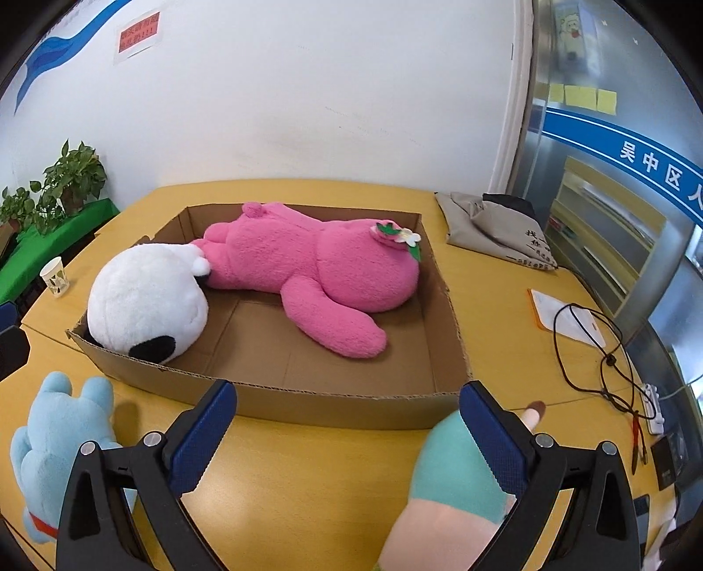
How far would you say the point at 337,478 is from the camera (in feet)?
0.675

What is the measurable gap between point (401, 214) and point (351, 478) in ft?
1.304

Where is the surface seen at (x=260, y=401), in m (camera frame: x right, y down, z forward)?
(-0.072, 0.080, 0.204)

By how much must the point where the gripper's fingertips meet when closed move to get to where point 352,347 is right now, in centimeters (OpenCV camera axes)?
(0.3, 1.2, 16.4)

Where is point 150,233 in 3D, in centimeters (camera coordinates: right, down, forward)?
(-49.2, -17.6, 52.3)

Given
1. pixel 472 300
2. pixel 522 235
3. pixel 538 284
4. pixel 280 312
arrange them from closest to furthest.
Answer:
pixel 280 312 → pixel 472 300 → pixel 538 284 → pixel 522 235

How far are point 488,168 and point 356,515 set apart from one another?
0.996 metres

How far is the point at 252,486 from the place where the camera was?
19.0 centimetres

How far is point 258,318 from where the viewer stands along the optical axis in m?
0.342

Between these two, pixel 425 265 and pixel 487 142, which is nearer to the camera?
pixel 425 265

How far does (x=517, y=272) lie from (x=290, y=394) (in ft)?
1.724

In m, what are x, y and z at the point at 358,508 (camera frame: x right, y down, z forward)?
(0.009, 0.177, 0.185)

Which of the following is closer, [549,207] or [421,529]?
[421,529]

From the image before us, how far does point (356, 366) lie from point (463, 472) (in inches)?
6.98

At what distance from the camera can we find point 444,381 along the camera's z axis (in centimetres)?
25.8

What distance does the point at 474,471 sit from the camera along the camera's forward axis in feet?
0.451

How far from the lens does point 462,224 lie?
56.8 centimetres

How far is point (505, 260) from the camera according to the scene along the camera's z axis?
0.528 metres

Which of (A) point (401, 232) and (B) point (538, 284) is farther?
(B) point (538, 284)

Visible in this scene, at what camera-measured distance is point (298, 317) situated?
30.9 centimetres

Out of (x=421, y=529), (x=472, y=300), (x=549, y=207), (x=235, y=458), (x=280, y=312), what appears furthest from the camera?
(x=549, y=207)

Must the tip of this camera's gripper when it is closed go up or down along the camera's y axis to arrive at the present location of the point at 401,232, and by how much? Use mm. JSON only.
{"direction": "up", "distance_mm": 114}

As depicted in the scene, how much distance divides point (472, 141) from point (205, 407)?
96.5 cm

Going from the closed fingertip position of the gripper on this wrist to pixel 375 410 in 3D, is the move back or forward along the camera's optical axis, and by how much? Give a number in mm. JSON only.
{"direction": "forward", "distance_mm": 76}

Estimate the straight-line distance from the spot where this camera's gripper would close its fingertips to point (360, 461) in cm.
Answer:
14.3

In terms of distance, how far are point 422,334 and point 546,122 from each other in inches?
34.51

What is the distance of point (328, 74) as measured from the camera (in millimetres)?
591
